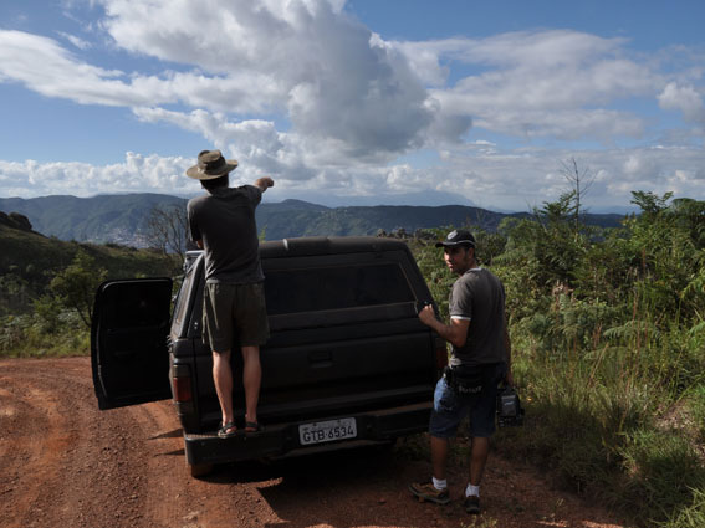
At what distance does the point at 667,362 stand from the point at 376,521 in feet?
9.73

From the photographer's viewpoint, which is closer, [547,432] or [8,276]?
[547,432]

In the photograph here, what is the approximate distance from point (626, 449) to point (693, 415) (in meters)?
0.62

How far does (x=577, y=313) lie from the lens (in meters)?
5.98

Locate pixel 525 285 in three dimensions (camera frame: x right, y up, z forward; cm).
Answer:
(261, -32, 799)

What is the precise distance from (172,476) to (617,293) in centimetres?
540

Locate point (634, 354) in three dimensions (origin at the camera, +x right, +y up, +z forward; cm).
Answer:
(261, -84, 489)

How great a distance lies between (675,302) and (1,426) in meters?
8.11

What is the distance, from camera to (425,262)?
948 cm

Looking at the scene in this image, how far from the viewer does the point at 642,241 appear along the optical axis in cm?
660

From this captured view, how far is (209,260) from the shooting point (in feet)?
12.9

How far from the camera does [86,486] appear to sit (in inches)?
183

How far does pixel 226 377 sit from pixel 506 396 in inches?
76.9

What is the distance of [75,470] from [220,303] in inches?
105

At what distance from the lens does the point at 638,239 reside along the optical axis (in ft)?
22.2

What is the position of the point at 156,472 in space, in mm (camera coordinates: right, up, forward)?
(-1789, -1903, 4850)

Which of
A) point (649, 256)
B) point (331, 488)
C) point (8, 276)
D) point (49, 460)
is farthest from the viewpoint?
point (8, 276)

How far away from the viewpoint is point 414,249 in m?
10.8

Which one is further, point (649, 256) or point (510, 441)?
point (649, 256)

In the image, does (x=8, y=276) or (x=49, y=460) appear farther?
(x=8, y=276)

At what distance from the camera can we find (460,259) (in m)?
3.67

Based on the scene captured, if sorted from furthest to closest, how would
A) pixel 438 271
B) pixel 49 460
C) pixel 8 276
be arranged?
pixel 8 276
pixel 438 271
pixel 49 460

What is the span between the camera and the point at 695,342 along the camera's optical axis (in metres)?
4.79
